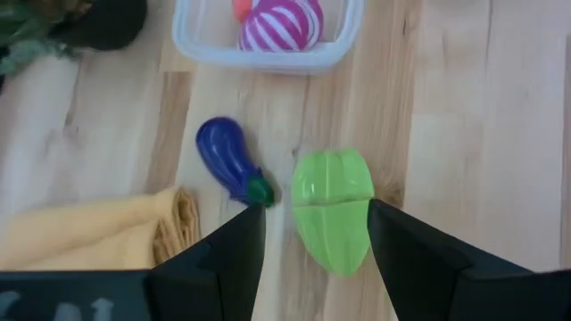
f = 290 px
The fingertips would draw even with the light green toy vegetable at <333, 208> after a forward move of 48 mm.
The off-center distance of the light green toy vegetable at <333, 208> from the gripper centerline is 15 mm right.
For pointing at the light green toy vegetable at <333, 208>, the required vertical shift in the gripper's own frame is down.
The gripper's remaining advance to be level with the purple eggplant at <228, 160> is 90 mm.
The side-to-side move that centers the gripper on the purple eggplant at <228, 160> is 51 mm left.
